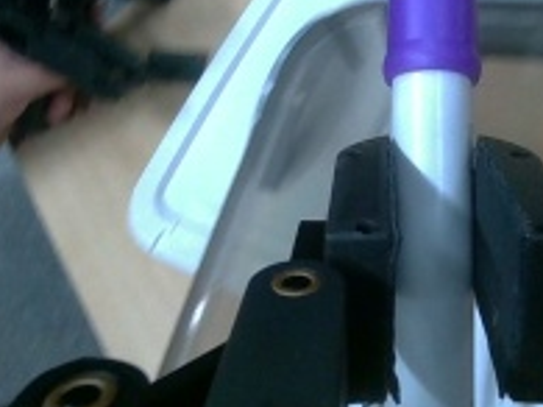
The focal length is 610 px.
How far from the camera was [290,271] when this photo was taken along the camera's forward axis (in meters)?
0.078

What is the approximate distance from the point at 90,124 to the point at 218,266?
0.938 feet

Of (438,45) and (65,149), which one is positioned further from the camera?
(65,149)

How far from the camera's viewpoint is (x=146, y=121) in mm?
439

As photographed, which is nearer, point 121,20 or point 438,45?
point 438,45

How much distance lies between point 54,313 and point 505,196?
1280 millimetres

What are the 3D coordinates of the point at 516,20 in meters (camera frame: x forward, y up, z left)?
(0.201, 0.065, -0.087)

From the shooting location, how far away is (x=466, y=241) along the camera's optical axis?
3.84 inches

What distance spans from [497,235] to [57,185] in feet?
1.336

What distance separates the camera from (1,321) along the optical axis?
131.8 centimetres

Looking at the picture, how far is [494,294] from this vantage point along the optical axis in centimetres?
8.4

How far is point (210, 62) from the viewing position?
0.436 m

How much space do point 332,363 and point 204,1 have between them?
44.5cm

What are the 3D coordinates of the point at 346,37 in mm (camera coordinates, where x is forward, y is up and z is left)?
(229, 64, -29)

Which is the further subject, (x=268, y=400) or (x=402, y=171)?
(x=402, y=171)

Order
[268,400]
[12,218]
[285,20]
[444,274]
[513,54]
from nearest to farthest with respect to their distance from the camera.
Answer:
1. [268,400]
2. [444,274]
3. [513,54]
4. [285,20]
5. [12,218]

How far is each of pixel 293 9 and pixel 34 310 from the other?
1054 mm

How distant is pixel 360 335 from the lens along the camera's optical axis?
81mm

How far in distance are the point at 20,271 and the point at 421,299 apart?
1369 mm

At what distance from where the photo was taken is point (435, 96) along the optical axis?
0.329 ft

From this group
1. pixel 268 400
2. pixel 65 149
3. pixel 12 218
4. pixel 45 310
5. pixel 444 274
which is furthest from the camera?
pixel 12 218

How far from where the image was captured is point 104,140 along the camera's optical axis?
448mm

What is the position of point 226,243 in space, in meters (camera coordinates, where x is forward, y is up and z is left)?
(0.213, -0.013, 0.014)
